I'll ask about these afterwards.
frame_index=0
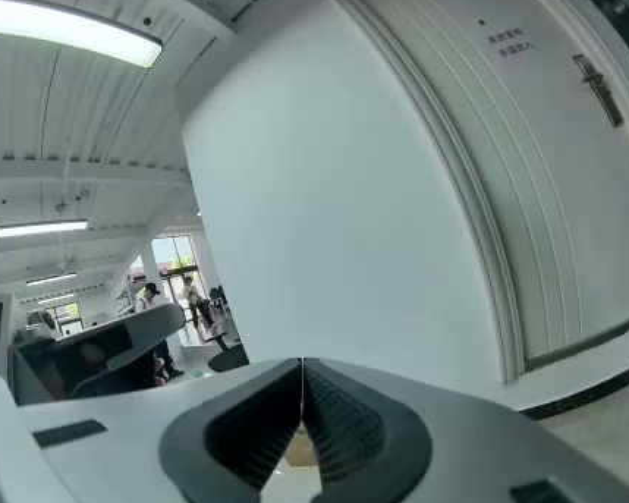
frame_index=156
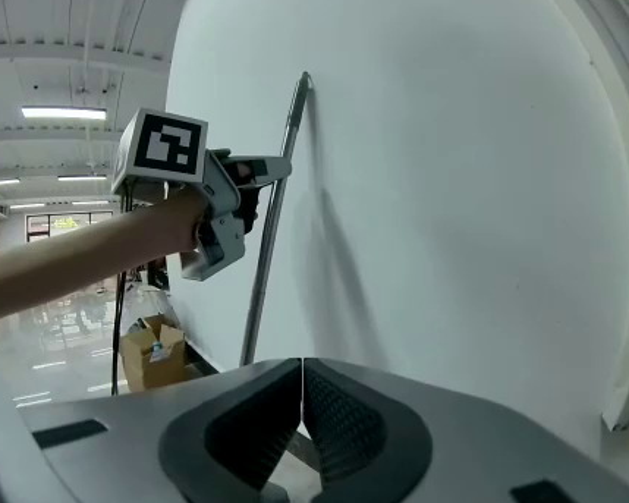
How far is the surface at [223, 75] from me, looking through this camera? About 51.6cm.
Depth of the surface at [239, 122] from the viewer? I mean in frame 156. About 46.8cm.
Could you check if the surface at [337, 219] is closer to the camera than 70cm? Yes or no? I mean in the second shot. Yes.
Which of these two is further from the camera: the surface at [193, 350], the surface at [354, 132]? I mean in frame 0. The surface at [193, 350].
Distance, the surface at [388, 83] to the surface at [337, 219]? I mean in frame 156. About 19.6cm.
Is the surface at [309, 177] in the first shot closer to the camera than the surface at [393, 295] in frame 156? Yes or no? No.
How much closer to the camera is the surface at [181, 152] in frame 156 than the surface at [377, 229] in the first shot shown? 81.4cm.
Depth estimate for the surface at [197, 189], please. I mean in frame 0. About 153.0cm.
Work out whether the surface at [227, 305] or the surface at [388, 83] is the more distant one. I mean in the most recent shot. The surface at [227, 305].
